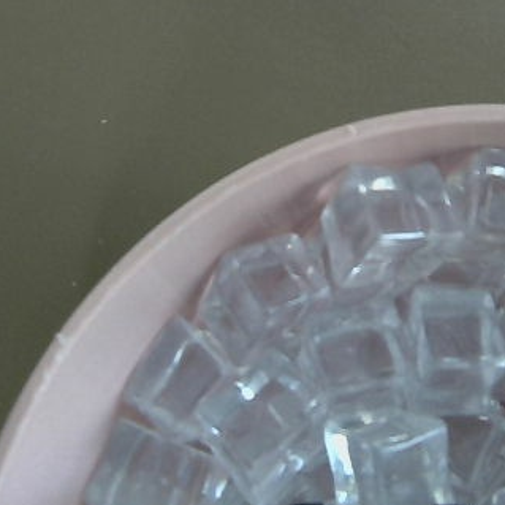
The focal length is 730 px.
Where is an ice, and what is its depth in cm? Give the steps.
Pixel: (385, 453)
Edges: (334, 474), (447, 466)
Apparent size = sqrt((447 - 334)**2 + (474 - 466)**2) = 113 px
True size ~ 2.6 cm
Depth = focal length * true size / apparent size = 730 * 2.6 / 113 = 16.8 cm
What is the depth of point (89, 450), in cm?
16.2
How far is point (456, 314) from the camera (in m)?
0.168
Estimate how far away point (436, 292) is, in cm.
16.7
